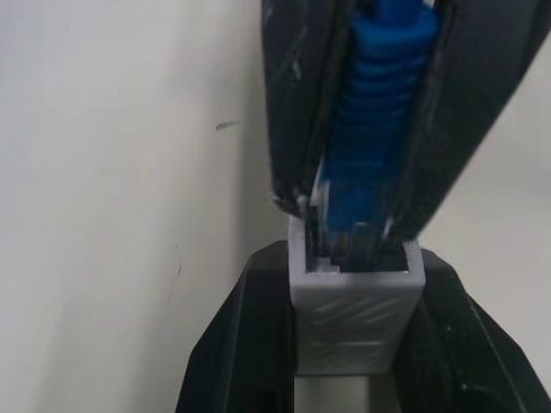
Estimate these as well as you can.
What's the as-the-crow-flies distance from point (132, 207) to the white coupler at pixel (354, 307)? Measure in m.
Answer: Somewhere around 0.073 meters.
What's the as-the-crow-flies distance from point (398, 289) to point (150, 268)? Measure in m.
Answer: Somewhere around 0.065 meters.
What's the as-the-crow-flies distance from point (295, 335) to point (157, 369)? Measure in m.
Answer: Somewhere around 0.037 meters.
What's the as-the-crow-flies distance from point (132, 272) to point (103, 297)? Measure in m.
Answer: Somewhere around 0.009 meters.
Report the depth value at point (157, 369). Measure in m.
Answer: Maybe 0.095 meters.
